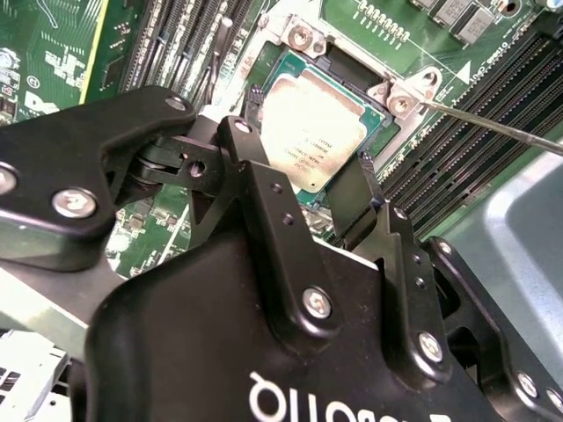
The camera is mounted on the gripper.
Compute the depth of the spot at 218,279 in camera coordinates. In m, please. approx. 0.070 m
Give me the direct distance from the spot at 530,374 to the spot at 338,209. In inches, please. approx. 3.4 in
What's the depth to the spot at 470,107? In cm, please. approx. 13.8 cm
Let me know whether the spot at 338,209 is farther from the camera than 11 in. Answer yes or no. no
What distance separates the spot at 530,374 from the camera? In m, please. approx. 0.089 m
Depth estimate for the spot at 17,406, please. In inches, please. approx. 7.9 in
